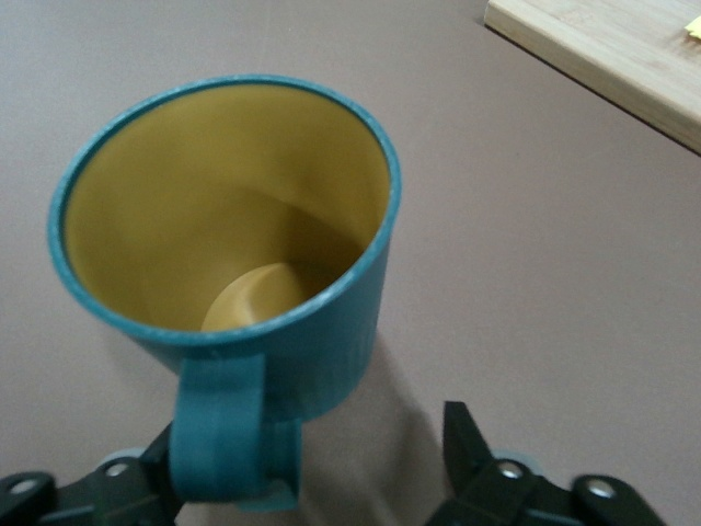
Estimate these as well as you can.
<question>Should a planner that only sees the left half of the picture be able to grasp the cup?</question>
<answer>yes</answer>
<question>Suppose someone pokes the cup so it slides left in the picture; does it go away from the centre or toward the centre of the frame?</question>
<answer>away from the centre</answer>
